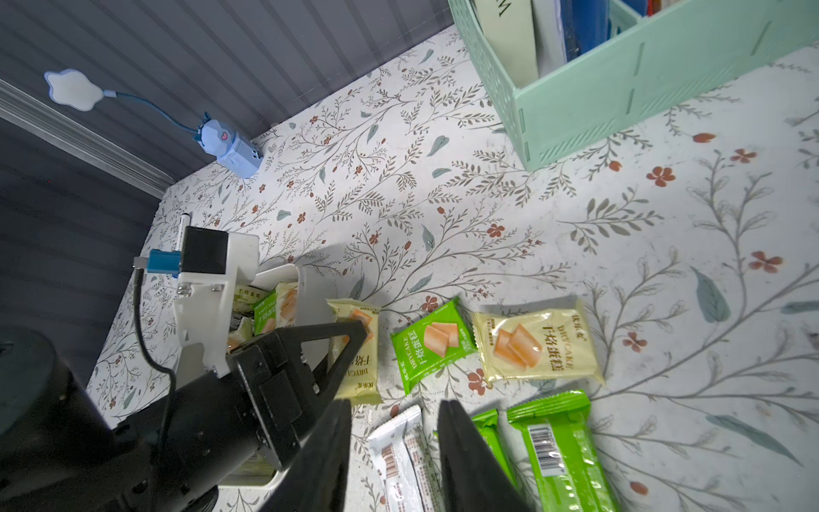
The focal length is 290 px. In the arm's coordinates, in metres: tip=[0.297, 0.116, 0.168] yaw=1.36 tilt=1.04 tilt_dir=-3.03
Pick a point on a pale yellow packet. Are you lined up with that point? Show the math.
Pale yellow packet: at (535, 345)
Where the gripper would land if lowered vertically: (494, 417)
Error right in the picture ≈ 0.037 m
Error up in the picture ≈ 0.045 m
Picture right, in the arm's axes = (cos(yaw), sin(yaw)) = (cos(1.36), sin(1.36)) = (0.209, 0.978)
Picture up, in the arm's axes = (-sin(yaw), cos(yaw)) = (-0.978, 0.209)
Move = error right × picture right + error up × picture up = 0.037 × (0.209, 0.978) + 0.045 × (-0.978, 0.209) = (-0.036, 0.046) m
New position = tip + move = (0.297, 0.116) + (-0.036, 0.046) = (0.261, 0.162) m
Length of the move = √((-0.036)² + 0.046²) = 0.058 m
Lined up (within 0.02 m)? 0.058 ≥ 0.02, so no
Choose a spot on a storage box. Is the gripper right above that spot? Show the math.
Storage box: at (675, 54)
Where the gripper would land if lowered vertically: (494, 417)
Error right in the picture ≈ 0.170 m
Error up in the picture ≈ 0.216 m
Picture right, in the arm's axes = (cos(yaw), sin(yaw)) = (cos(1.36), sin(1.36)) = (0.209, 0.978)
Picture up, in the arm's axes = (-sin(yaw), cos(yaw)) = (-0.978, 0.209)
Move = error right × picture right + error up × picture up = 0.170 × (0.209, 0.978) + 0.216 × (-0.978, 0.209) = (-0.176, 0.211) m
New position = tip + move = (0.297, 0.116) + (-0.176, 0.211) = (0.121, 0.327) m
Length of the move = √((-0.176)² + 0.211²) = 0.275 m
Lined up (within 0.02 m)? 0.275 ≥ 0.02, so no
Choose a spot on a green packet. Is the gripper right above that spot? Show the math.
Green packet: at (436, 340)
Where the gripper would land if lowered vertically: (494, 417)
Error right in the picture ≈ -0.041 m
Error up in the picture ≈ 0.056 m
Picture right, in the arm's axes = (cos(yaw), sin(yaw)) = (cos(1.36), sin(1.36)) = (0.209, 0.978)
Picture up, in the arm's axes = (-sin(yaw), cos(yaw)) = (-0.978, 0.209)
Move = error right × picture right + error up × picture up = -0.041 × (0.209, 0.978) + 0.056 × (-0.978, 0.209) = (-0.063, -0.028) m
New position = tip + move = (0.297, 0.116) + (-0.063, -0.028) = (0.234, 0.088) m
Length of the move = √((-0.063)² + (-0.028)²) = 0.069 m
Lined up (within 0.02 m)? 0.069 ≥ 0.02, so no
